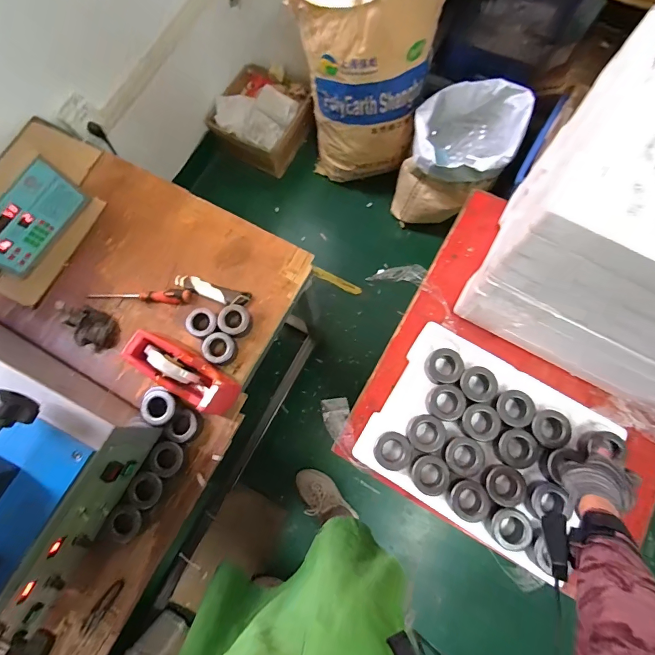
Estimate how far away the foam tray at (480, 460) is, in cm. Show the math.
Opposite edges: (380, 410), (577, 525)
Real size across the line of sight ≈ 38.4 cm
Size in pixels = sqrt((577 - 380)^2 + (525 - 410)^2) = 228 px
Focal length ≈ 380 px
Depth = focal length * real size / size in pixels = 380 * 38.4 / 228 = 64.0 cm
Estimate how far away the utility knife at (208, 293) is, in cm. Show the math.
Opposite edges: (174, 280), (248, 303)
Real size across the line of sight ≈ 16.0 cm
Size in pixels = sqrt((248 - 174)^2 + (303 - 280)^2) = 77 px
Depth = focal length * real size / size in pixels = 380 * 16.0 / 77 = 79.0 cm
